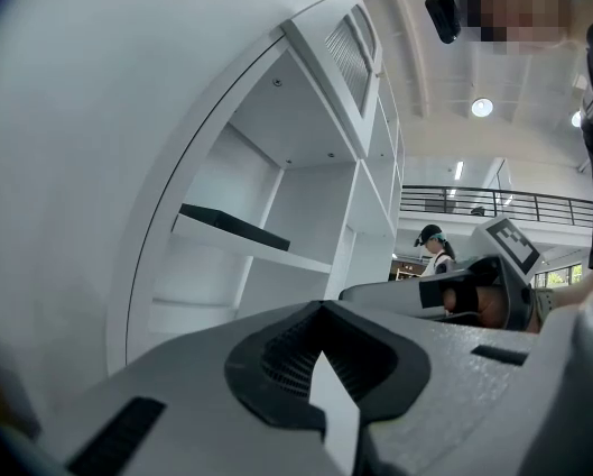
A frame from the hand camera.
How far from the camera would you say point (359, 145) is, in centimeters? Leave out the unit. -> 31.0
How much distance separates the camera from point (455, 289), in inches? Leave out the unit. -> 3.8
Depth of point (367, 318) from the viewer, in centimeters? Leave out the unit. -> 8.3
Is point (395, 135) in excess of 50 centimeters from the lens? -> yes
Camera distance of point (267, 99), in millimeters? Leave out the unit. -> 239
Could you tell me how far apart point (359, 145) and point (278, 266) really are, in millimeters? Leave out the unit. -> 326
